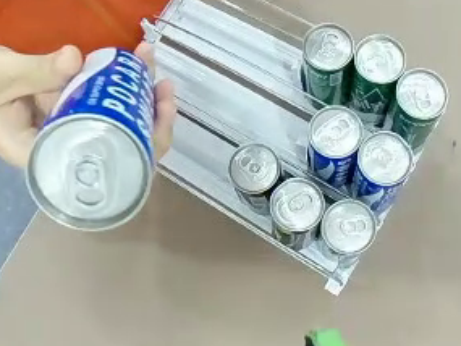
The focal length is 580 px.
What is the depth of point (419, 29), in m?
0.667
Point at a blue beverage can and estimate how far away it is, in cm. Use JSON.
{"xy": [335, 128], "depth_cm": 52.5}
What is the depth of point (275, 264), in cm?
64.7
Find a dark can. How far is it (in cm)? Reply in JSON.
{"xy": [253, 164], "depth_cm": 55.5}
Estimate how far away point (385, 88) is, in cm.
53.1
